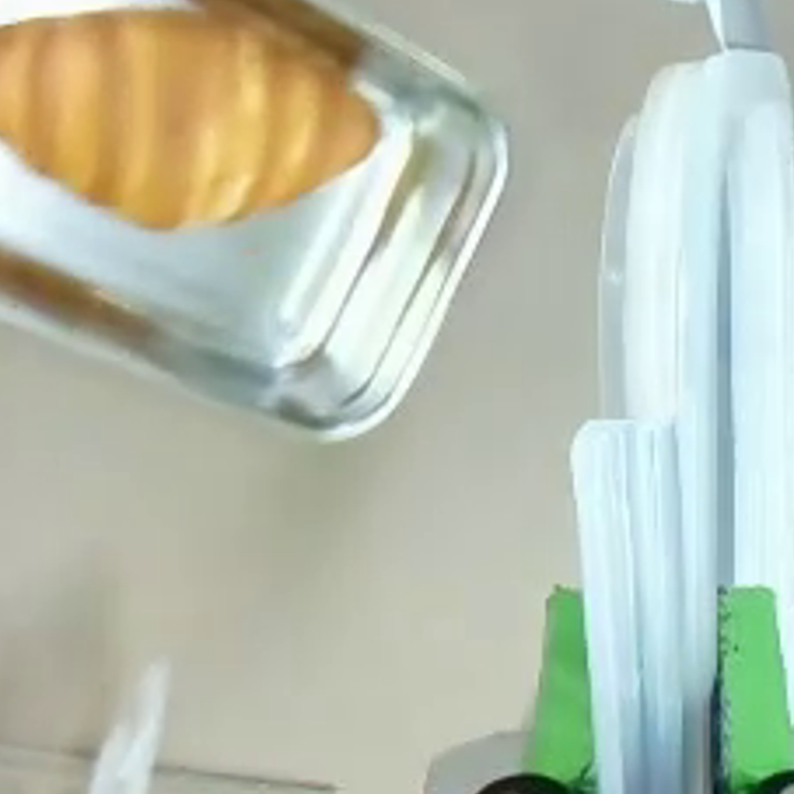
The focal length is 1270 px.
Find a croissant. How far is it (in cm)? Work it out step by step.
Location: (176, 117)
Endpoints: (162, 12), (162, 229)
Size in the image = 229 - 12 = 217 px
Actual size ≈ 6.8 cm
Depth = focal length × actual size / size in the image = 1270 × 6.8 / 217 = 39.8 cm
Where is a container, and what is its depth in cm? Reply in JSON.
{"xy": [292, 316], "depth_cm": 45.4}
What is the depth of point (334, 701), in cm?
50.2
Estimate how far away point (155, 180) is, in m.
0.375
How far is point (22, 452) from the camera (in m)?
0.408
